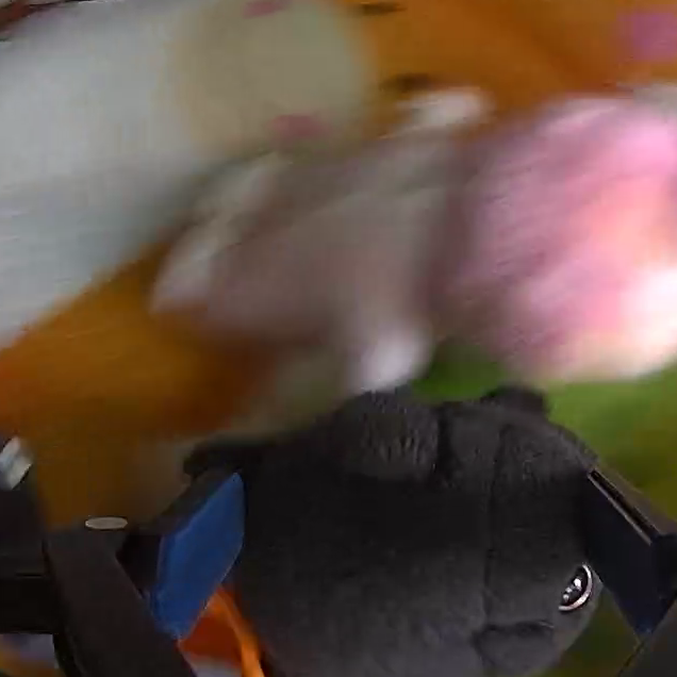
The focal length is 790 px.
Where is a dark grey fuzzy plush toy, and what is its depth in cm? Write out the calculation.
Pixel: (409, 551)
Edge pixels: (237, 599), (580, 493)
Span in the image = sqrt((580 - 237)**2 + (599 - 493)**2) = 359 px
Physical span ~ 5.9 cm
Depth = focal length * physical span / span in the image = 790 * 5.9 / 359 = 13.0 cm
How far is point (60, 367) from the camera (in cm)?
25.1
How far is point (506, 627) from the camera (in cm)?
12.1
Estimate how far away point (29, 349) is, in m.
0.25
